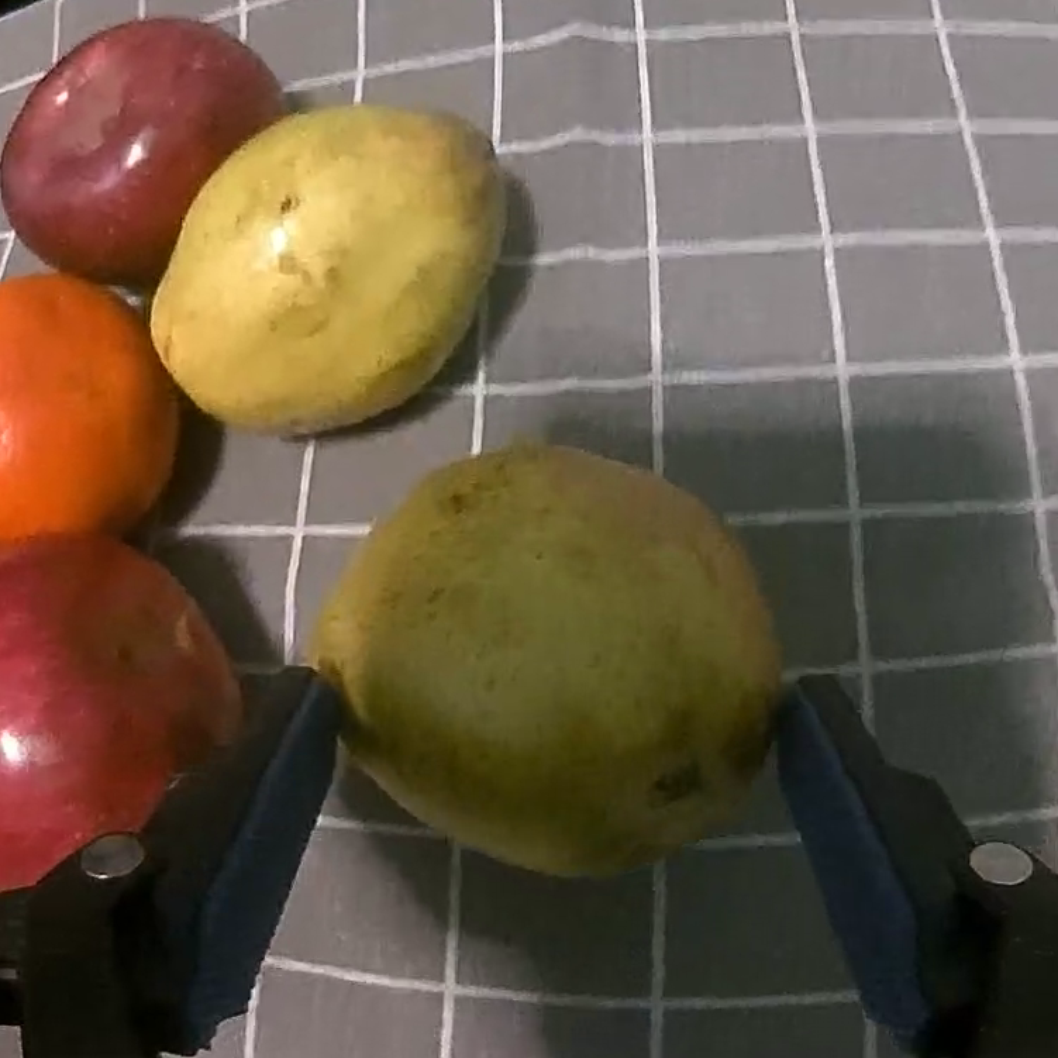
Prompt: depth from camera for the speckled green-yellow pear at (x=548, y=644)
A. 9.8 cm B. 37.2 cm C. 19.1 cm
Response: A

Prompt: Teleop here, how wide is the speckled green-yellow pear at (x=548, y=644) so I can set the jaws?
A. 6.0 cm B. 2.9 cm
Response: A

Prompt: Let me know the depth of the red apple at (x=71, y=676).
A. 25.1 cm B. 50.6 cm C. 12.4 cm D. 6.1 cm
Response: C

